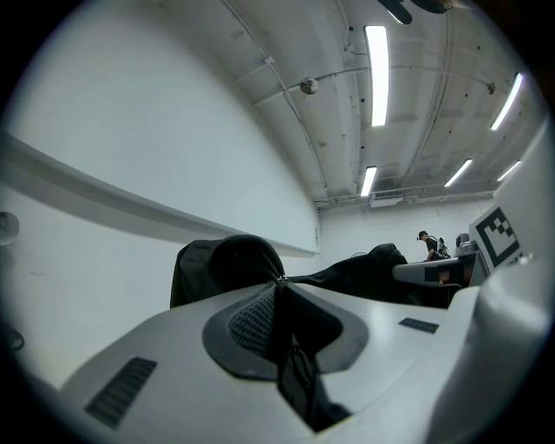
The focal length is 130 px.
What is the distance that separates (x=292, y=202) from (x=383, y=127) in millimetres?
2224

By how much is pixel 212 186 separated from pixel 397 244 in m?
4.861

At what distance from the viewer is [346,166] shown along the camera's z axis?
2.653m

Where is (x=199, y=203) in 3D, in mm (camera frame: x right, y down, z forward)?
(-449, -96, 687)

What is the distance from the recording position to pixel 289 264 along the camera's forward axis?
2032mm

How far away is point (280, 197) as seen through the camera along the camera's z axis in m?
1.727

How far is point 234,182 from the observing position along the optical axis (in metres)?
0.969

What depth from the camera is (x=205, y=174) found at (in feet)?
2.396

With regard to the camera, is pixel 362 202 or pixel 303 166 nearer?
pixel 303 166

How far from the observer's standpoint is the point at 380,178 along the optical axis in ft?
9.882

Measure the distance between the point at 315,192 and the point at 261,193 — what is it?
7.960 feet

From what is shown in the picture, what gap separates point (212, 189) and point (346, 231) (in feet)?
13.788

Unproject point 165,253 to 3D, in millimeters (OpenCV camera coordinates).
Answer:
(-612, 184, 571)

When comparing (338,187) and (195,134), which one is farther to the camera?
(338,187)

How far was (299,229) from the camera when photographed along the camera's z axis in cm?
229.0

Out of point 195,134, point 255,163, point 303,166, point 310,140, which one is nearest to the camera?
point 195,134

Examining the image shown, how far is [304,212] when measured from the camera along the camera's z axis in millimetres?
2764

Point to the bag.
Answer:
(228, 265)
